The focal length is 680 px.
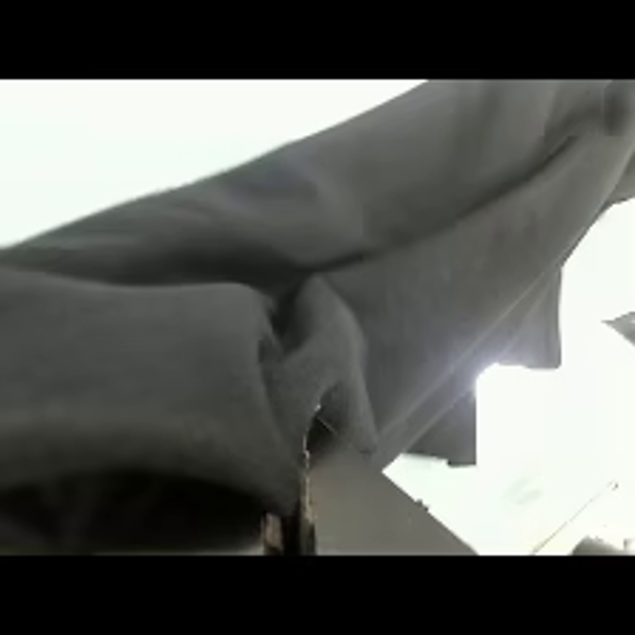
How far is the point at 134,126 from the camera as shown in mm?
219

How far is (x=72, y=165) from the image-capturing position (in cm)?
20.5

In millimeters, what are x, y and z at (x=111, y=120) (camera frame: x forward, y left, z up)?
(212, 57, 65)

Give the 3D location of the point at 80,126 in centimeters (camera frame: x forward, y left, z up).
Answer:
(20.5, 6.5, 6.1)

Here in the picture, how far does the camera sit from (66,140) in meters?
0.202

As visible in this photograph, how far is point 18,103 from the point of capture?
0.190m

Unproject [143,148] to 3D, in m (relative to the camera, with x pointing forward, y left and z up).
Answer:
(0.222, 0.050, 0.059)

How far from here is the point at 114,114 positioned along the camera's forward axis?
0.213 m

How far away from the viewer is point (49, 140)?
0.652ft

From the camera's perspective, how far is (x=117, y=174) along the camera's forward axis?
0.217 meters

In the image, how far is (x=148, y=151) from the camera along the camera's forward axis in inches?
8.81

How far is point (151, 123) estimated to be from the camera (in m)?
0.223
